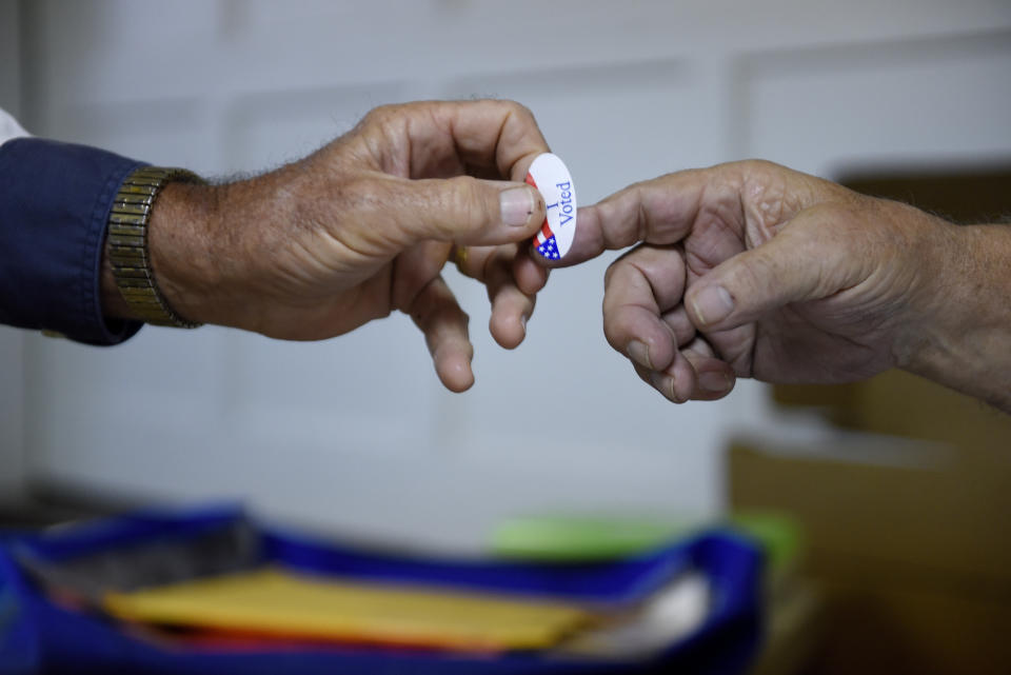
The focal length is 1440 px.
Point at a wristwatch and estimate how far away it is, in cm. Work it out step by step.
Location: (136, 242)
Opposite edges: (142, 166), (144, 320)
Apparent size = √((144 - 142)² + (320 - 166)²) = 154 px
Physical size ≈ 6.3 cm
Depth = focal length · physical size / apparent size = 1440 · 6.3 / 154 = 58.9 cm
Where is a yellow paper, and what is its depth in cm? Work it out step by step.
Location: (350, 610)
Opposite edges: (105, 597), (586, 622)
Apparent size = √((586 - 105)² + (622 - 597)²) = 482 px
Physical size ≈ 28.3 cm
Depth = focal length · physical size / apparent size = 1440 · 28.3 / 482 = 84.5 cm
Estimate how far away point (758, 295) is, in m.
0.543
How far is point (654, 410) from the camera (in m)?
1.150
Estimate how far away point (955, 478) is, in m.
0.886
